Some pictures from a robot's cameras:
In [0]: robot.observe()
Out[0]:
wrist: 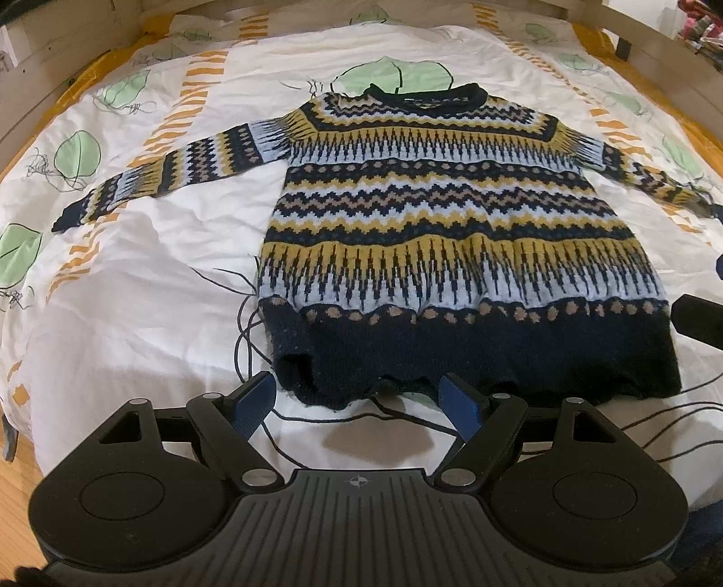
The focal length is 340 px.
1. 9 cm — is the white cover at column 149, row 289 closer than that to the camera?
no
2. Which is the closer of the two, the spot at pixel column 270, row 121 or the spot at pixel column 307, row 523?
spot at pixel column 307, row 523
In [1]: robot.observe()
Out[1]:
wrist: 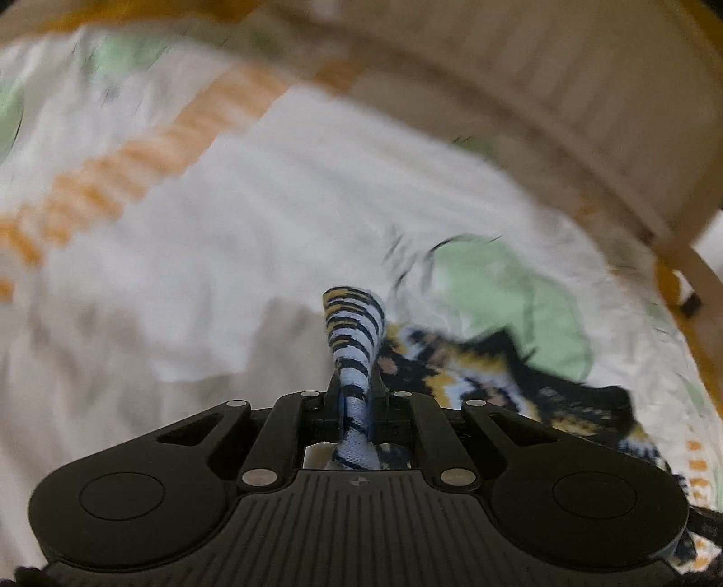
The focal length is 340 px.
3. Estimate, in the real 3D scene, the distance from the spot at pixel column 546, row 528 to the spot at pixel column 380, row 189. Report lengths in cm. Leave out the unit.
41.0
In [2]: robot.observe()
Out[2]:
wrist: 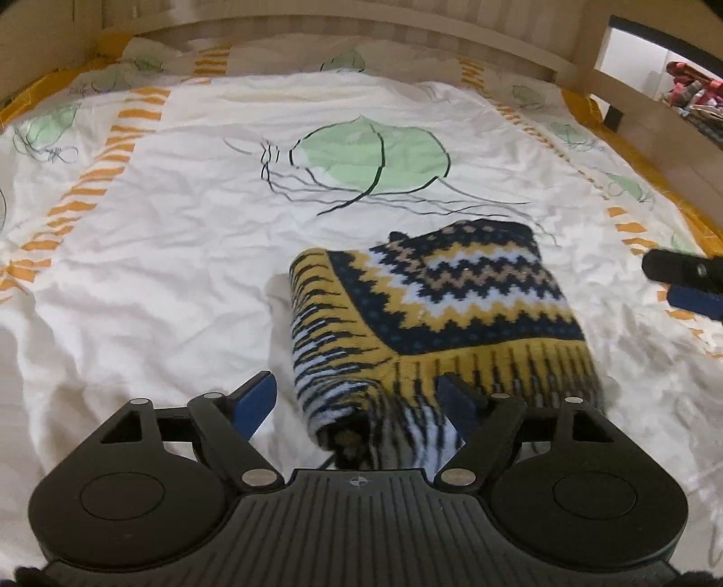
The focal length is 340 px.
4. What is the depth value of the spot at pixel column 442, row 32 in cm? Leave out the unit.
85.3
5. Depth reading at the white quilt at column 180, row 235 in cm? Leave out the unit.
30.3
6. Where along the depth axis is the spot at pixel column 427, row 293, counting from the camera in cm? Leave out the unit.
22.5
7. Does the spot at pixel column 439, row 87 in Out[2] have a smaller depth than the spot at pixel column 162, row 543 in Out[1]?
no
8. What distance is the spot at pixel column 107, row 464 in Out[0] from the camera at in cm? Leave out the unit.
5.3
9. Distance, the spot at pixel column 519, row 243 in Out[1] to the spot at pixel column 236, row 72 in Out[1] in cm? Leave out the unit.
48.7
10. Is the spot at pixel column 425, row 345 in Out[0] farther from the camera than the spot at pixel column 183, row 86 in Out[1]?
no
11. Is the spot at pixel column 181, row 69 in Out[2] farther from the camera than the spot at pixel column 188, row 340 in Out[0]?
yes
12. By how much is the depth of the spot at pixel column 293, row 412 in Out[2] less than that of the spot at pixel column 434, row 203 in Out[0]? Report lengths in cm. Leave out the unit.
12.9
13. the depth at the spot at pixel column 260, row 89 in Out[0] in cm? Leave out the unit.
54.9
